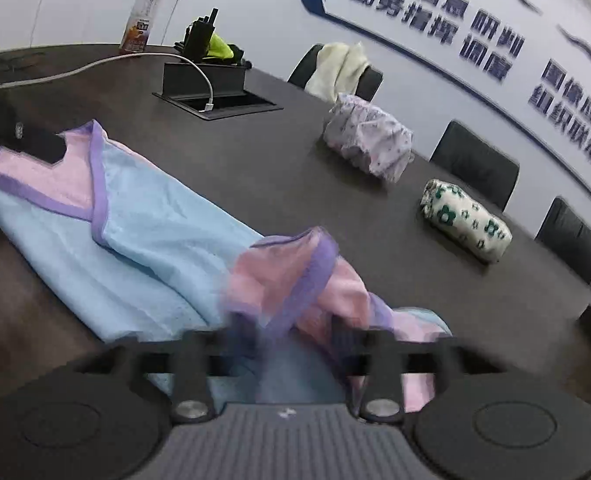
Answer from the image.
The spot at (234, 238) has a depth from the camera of 23.8 cm.
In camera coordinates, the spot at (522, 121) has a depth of 206.7 cm.
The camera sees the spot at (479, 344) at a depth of 28.3 cm.
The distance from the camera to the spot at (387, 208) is 45.9 cm.
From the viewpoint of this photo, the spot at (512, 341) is 31.7 cm away.
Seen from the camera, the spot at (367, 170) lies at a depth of 52.3 cm.
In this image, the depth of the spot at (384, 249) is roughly 35.0 cm.
